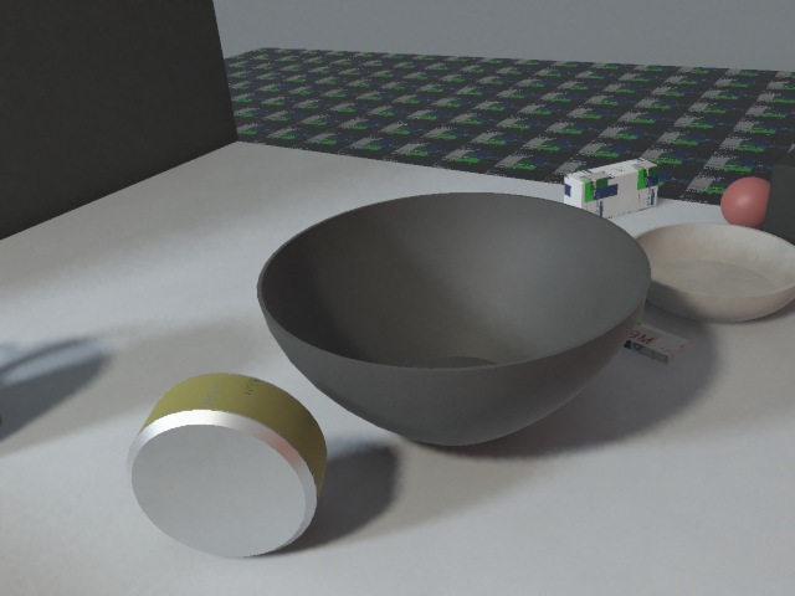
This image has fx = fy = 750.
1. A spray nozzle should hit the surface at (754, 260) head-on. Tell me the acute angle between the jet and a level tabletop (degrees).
40°.
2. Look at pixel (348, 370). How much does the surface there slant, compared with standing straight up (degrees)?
9°.
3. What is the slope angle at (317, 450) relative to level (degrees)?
79°.
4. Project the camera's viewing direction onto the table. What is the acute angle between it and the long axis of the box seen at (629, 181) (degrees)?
71°.
